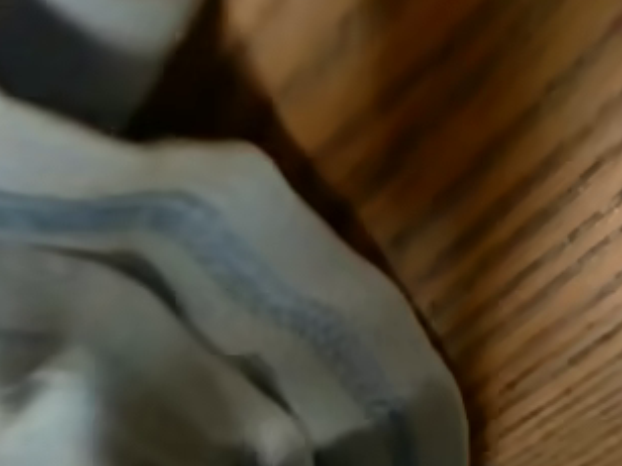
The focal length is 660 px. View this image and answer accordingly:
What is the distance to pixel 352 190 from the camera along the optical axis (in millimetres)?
76

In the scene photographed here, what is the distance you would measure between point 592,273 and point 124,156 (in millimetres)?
56

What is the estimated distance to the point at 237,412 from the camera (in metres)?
0.09

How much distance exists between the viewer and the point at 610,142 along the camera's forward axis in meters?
0.07

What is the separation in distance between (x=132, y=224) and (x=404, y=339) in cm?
3.6

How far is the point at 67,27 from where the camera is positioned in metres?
0.07

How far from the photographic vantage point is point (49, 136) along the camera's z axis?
0.07 metres

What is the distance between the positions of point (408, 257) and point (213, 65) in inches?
1.24

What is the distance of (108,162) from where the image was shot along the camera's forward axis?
2.86 inches

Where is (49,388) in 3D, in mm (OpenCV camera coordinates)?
(-33, 20, 86)

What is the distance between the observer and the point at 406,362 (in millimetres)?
83

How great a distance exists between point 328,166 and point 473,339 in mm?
31

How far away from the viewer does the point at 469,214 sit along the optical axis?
0.247 feet

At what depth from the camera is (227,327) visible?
8.2cm

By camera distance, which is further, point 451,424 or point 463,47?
point 451,424

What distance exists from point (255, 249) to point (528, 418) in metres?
0.05

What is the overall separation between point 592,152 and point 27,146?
0.199ft

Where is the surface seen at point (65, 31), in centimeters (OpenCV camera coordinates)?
(-2.5, -2.0, 6.9)

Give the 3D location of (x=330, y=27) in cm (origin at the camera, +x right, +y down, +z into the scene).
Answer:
(0.2, -2.1, 6.7)
